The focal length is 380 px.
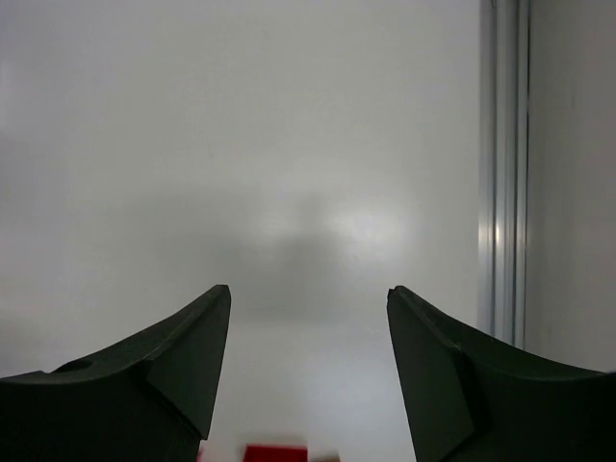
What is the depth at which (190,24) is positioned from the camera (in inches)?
14.53

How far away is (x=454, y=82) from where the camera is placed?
1.227 feet

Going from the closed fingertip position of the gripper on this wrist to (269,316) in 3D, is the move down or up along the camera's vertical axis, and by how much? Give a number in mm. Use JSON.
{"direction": "down", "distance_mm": 59}

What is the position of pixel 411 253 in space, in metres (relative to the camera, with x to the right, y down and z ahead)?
(0.097, 0.018, 0.380)

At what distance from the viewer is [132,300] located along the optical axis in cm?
38.0

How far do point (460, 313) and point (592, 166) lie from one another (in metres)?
0.18

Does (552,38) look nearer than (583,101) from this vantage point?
No

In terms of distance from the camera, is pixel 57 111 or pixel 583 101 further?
pixel 57 111

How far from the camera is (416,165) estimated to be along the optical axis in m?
0.38

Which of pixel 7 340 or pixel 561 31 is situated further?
pixel 7 340

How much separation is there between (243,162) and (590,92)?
31.3 centimetres

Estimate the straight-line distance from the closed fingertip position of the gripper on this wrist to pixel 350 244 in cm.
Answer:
23.4

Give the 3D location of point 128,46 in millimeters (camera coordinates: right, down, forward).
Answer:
(-184, -186, 369)

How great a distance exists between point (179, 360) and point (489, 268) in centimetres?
36.5

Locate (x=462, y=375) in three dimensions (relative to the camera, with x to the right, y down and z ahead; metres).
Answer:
(0.030, 0.029, 0.077)

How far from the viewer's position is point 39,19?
36.8 centimetres

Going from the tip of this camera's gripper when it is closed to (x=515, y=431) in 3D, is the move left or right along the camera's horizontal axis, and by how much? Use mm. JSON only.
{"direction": "right", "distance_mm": 34}

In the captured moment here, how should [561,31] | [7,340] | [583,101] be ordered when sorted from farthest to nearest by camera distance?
[7,340] → [561,31] → [583,101]

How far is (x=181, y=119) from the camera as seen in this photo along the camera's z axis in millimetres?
373

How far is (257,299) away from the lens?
38.1cm

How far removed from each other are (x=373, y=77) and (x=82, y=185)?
0.31 m

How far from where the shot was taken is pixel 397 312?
0.433ft

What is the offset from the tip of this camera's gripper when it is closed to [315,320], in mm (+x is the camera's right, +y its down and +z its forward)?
(3, 64, 233)

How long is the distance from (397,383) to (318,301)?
0.387 ft

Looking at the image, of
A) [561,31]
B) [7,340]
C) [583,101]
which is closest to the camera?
[583,101]

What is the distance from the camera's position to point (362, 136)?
375 millimetres

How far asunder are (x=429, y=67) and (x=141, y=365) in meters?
0.39
